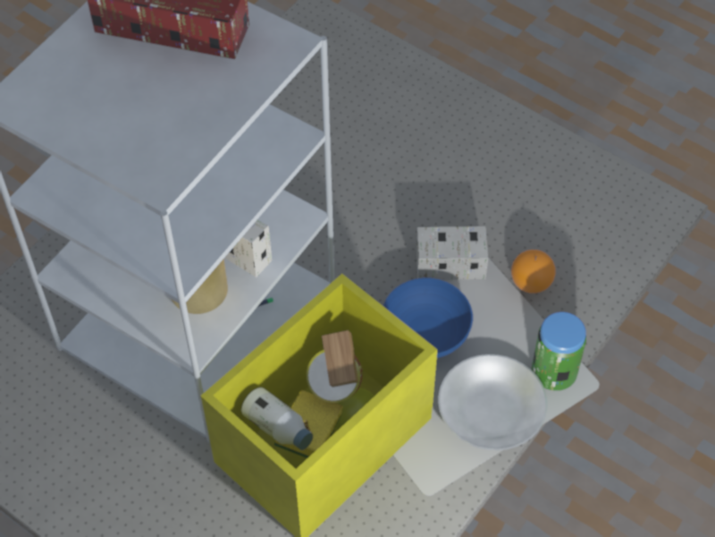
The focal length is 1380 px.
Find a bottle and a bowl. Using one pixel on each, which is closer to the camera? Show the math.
Bottle: at (276, 419), depth ≈ 205.7 cm
Bowl: at (433, 312), depth ≈ 237.0 cm
Compare the depths: 205.7 < 237.0
Closer to the camera: bottle
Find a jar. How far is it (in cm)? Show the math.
Location: (559, 351)
Edge pixels: (535, 346), (581, 355)
Apparent span = √((581 − 535)² + (355 − 346)²) = 47 px
Actual span ≈ 7.5 cm
Depth = focal length × actual span ÷ apparent span = 1380 × 7.5 ÷ 47 = 220.2 cm
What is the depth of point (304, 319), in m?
2.121
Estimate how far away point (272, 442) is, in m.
2.234
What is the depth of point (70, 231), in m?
1.964
